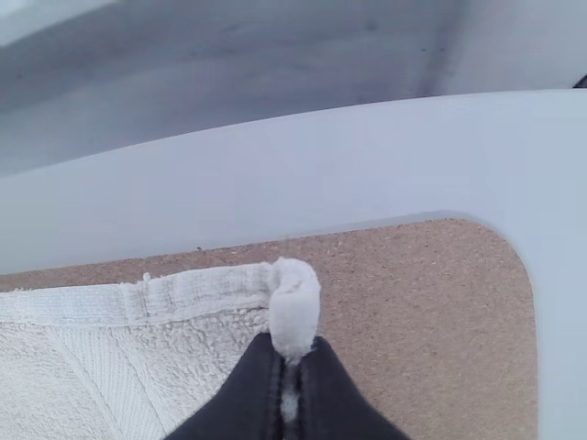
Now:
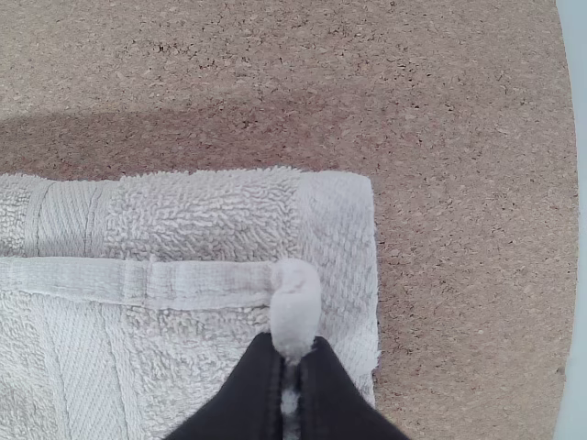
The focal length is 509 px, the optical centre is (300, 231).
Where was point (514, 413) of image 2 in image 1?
out of view
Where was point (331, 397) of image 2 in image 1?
on the gripper
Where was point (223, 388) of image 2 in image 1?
on the gripper
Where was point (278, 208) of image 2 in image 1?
out of view
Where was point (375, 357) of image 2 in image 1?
out of view
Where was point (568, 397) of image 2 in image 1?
out of view
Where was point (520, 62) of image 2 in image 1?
out of view
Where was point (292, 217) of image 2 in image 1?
out of view
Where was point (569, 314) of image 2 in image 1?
out of view
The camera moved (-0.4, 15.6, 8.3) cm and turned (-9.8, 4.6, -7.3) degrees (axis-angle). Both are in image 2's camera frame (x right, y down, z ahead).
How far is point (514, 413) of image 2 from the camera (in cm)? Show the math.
Match in image 1: out of view, so can't triangulate
Depth ~ 14.0 cm
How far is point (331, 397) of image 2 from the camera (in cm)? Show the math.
Match in image 1: it moves with the camera, so can't triangulate
Depth ~ 6.4 cm
